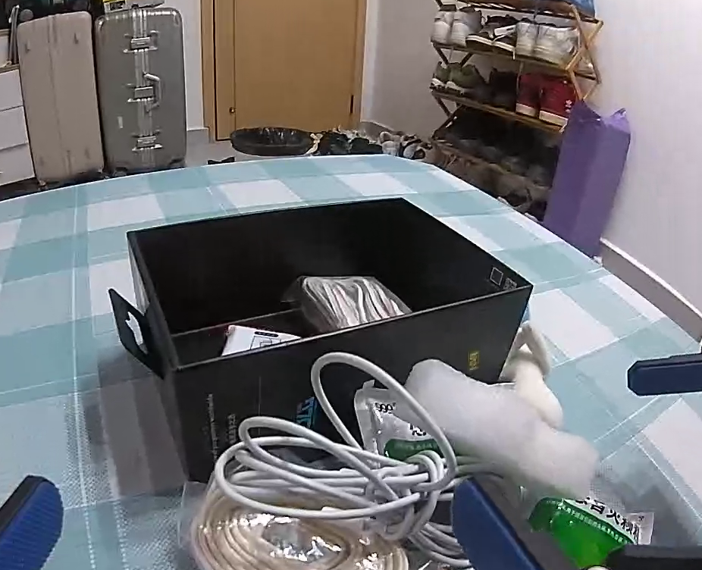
Depth estimate for the spot at pixel <187, 176>, please. Give it in centimeters. 53.3 centimeters.
Please determine how far apart the spot at pixel <430, 539> and the spot at pixel <7, 527> are. Give it in centimeters. 14.3 centimeters.
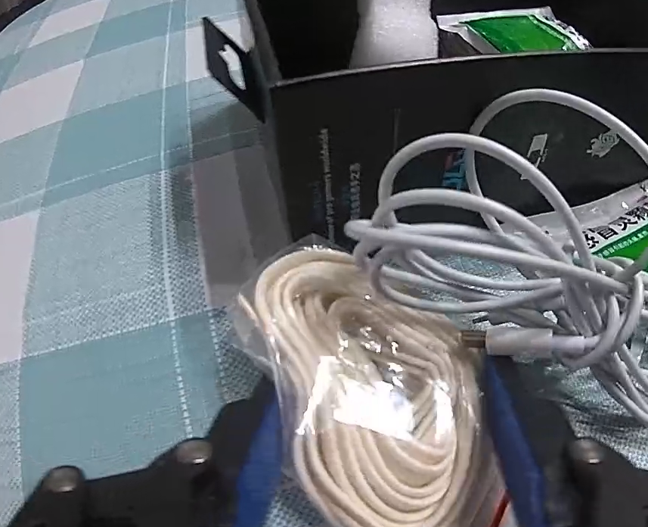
Depth estimate for the spot at pixel <401, 366>, please. Give it in centimeters. 10.8 centimeters.
Please determine how far apart the spot at pixel <103, 386> and the spot at pixel <276, 205> are. Give it in centimeters. 9.1 centimeters.
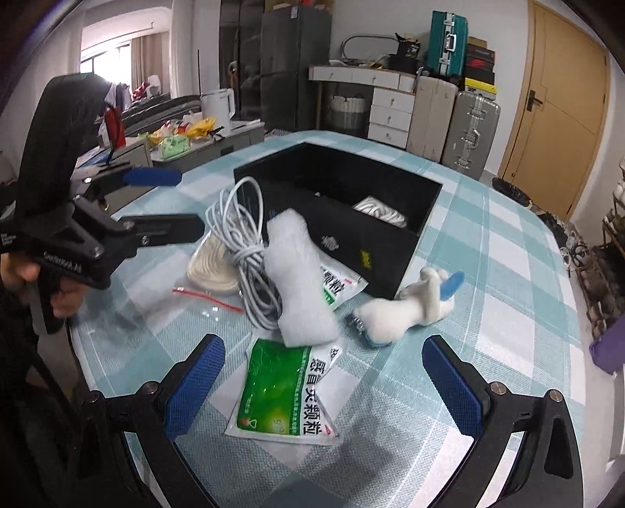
Depth estimate for the spot at pixel <277, 471>, please. Give it in centimeters. 10.3 centimeters.
Please determine how far apart the spot at pixel <528, 313> and the spot at pixel <203, 177> are. Give it in centimeters. 51.5 centimeters.
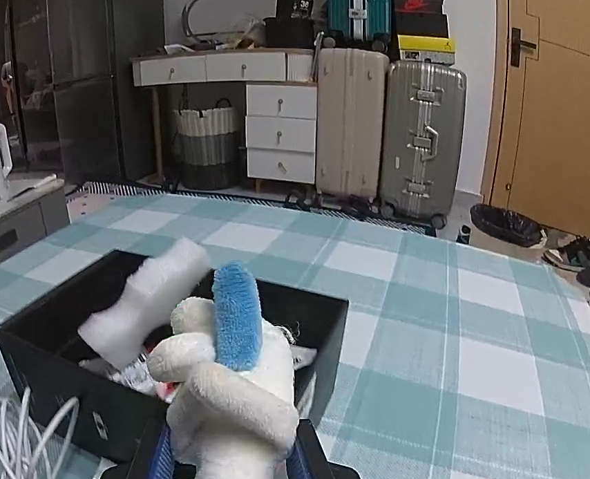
Depth estimate for the spot at pixel <50, 444>, please. Give it in centimeters. 20.2 centimeters.
Please determine how far apart the spot at pixel <43, 146> and the spot at pixel <50, 444> are. Give it in centimeters. 297.9 centimeters.
